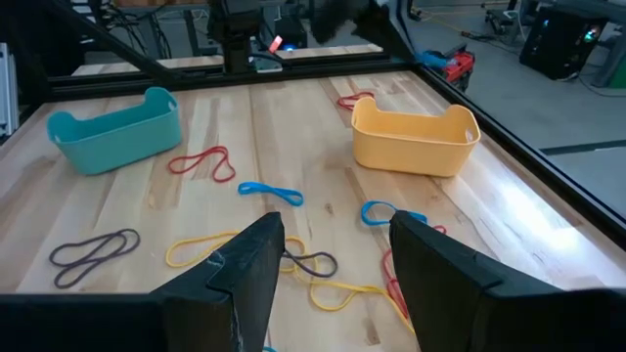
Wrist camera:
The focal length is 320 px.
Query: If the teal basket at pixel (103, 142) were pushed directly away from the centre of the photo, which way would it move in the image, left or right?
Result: Left.
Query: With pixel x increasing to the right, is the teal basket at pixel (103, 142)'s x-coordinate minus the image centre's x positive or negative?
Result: Negative.
